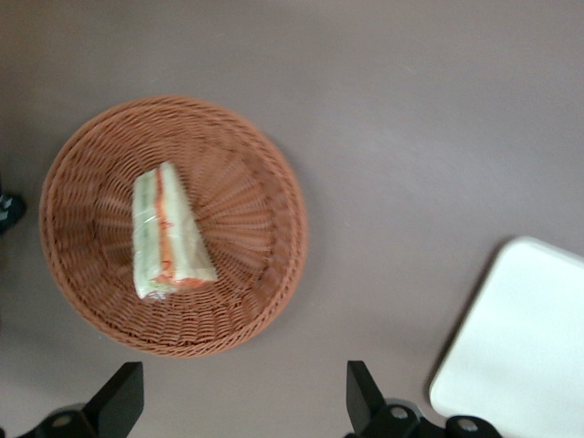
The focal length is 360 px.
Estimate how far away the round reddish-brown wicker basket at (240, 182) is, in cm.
38.0
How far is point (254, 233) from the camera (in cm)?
42.1
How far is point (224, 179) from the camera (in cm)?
41.1
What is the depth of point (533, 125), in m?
0.431
